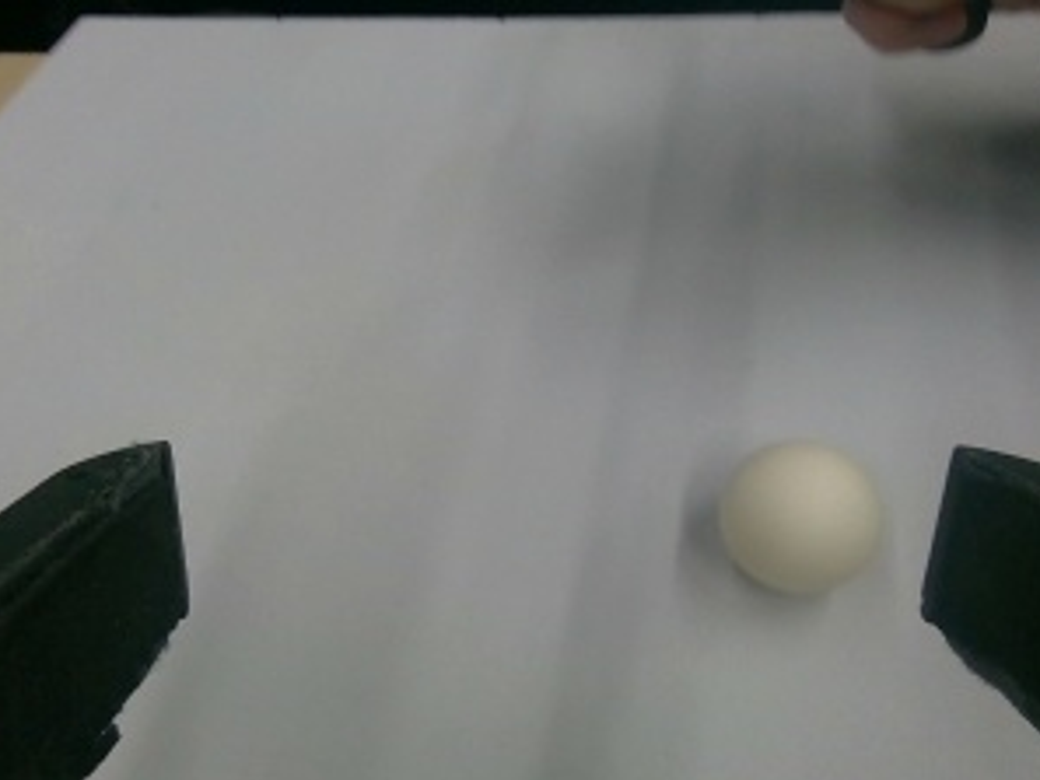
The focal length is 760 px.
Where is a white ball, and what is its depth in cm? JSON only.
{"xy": [800, 505], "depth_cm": 18.9}
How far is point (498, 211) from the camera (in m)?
0.306
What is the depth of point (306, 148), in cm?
34.3
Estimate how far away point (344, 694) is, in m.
0.206
